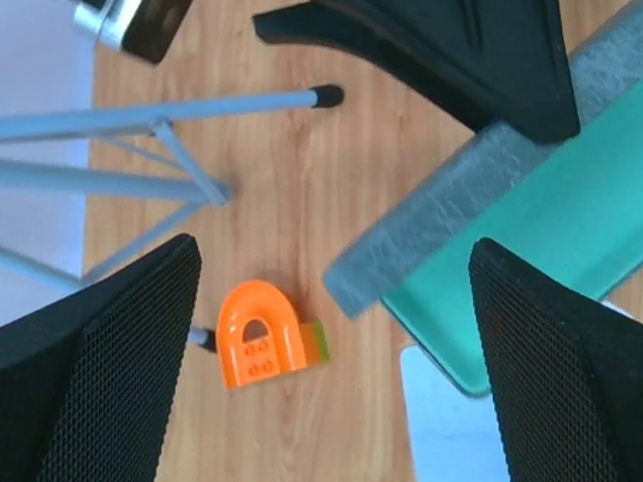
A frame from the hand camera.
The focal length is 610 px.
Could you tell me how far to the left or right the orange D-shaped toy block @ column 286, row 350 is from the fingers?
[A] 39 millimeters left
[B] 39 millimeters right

A

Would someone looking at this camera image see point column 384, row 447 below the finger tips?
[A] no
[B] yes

B

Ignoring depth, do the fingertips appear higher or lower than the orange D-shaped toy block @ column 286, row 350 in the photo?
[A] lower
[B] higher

B

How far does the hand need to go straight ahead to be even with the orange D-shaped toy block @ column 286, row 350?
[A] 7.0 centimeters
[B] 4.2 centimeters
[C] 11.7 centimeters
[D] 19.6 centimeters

C

